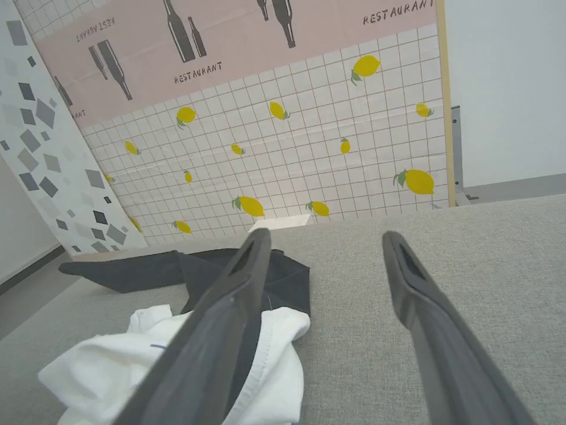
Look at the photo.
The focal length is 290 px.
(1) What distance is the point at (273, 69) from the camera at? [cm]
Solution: Around 83.7 centimeters.
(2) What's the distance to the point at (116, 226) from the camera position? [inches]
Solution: I'd say 53.4 inches.
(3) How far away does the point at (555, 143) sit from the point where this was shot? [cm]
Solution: 82.5 centimeters from the camera.
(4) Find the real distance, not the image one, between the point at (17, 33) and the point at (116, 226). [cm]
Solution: Roughly 77.1 centimeters.
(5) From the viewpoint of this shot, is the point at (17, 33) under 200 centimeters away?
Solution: Yes
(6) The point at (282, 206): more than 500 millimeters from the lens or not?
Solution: Yes
